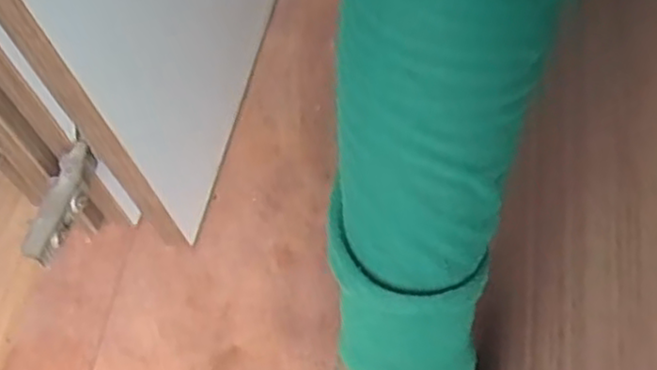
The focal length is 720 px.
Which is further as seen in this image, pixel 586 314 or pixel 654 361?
pixel 586 314

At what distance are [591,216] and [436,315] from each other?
0.265 ft

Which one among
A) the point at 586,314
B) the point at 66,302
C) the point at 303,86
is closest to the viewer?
the point at 586,314

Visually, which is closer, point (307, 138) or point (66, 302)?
point (66, 302)

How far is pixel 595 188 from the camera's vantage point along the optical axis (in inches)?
12.69

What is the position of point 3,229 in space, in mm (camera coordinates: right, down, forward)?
(-241, 33, 520)

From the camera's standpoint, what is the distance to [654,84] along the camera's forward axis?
0.288 m

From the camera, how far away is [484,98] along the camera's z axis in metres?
0.317

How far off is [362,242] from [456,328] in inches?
2.37

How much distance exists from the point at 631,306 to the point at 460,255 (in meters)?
0.087

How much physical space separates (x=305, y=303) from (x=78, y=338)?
0.516 feet

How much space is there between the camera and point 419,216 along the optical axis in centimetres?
33.2

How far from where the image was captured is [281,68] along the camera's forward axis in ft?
1.986

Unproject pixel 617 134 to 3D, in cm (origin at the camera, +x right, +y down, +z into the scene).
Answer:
(11.9, -2.1, 31.0)

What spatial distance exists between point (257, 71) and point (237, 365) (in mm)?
250

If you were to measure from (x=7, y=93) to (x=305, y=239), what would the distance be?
23.4 cm

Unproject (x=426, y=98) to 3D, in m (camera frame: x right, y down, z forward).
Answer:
(0.041, -0.037, 0.309)

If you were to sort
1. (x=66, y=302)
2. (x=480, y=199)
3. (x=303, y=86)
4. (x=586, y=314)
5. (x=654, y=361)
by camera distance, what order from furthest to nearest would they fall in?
(x=303, y=86), (x=66, y=302), (x=480, y=199), (x=586, y=314), (x=654, y=361)

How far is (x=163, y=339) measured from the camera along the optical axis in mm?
484

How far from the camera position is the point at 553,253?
357mm

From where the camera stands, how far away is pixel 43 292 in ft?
1.627

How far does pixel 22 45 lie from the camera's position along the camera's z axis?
1.117ft

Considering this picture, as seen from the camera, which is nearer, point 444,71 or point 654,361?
point 654,361
